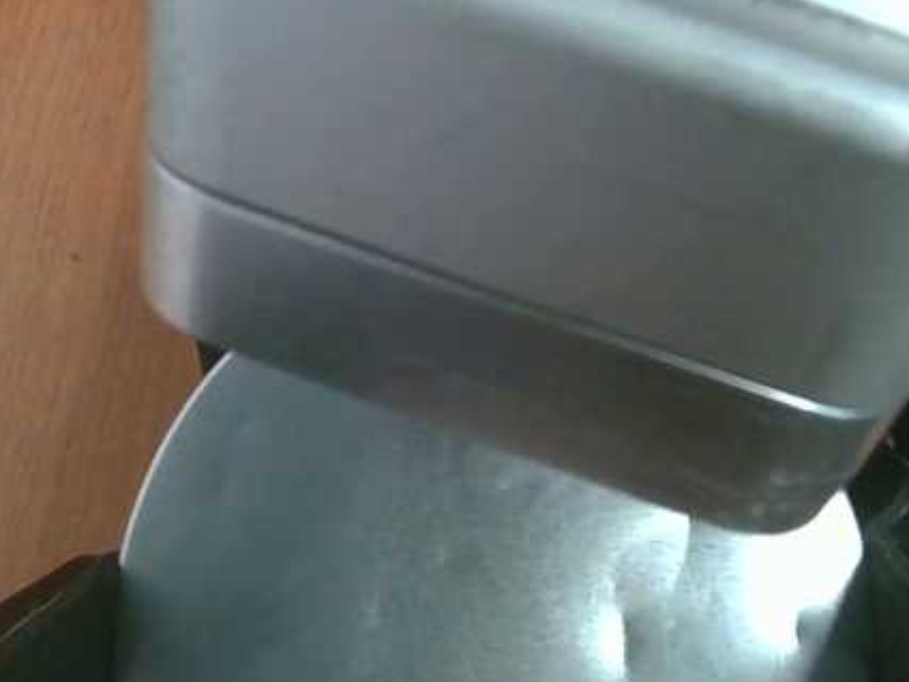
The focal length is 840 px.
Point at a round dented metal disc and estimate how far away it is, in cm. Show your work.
Position in the image: (382, 616)
Edges: (123, 586), (860, 586)
Size in the image = 860 - 123 = 737 px
Actual size ≈ 7.9 cm
Depth = focal length * actual size / size in the image = 840 * 7.9 / 737 = 9.0 cm
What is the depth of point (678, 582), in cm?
9.0
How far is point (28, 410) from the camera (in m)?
0.165
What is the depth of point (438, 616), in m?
0.089
